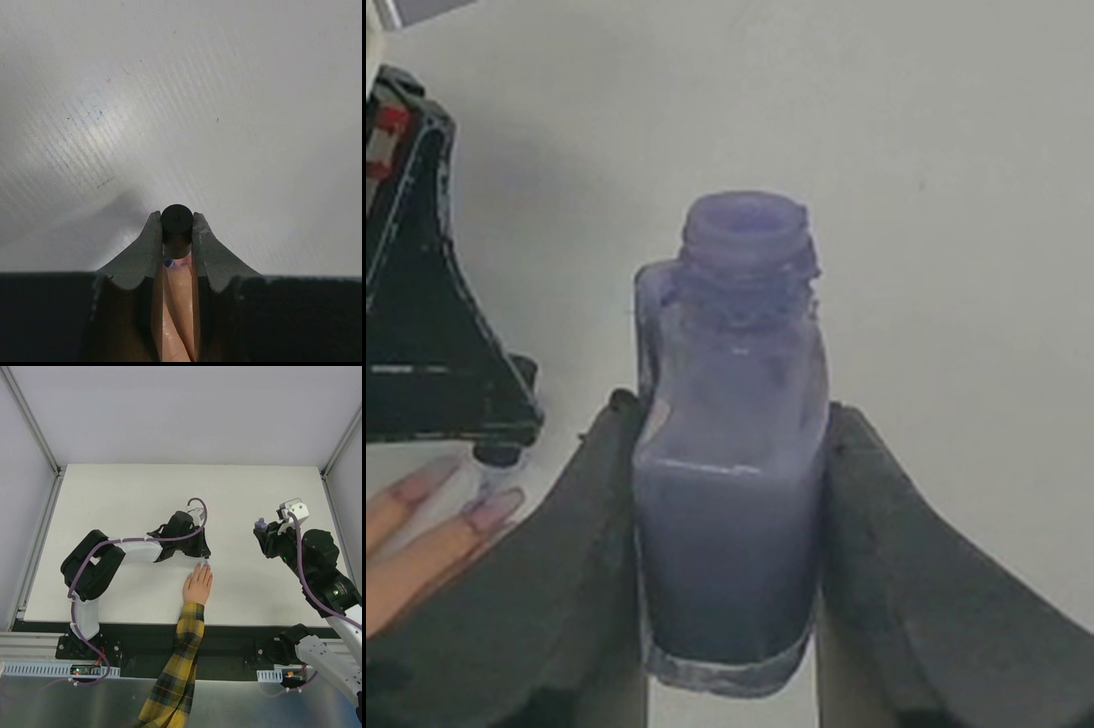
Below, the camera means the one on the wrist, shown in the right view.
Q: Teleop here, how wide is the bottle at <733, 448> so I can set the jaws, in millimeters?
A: I'd put it at 18 mm.
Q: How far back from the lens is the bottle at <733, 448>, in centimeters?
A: 11.8 cm, roughly.
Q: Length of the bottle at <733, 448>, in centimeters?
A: I make the bottle at <733, 448> about 5.2 cm.
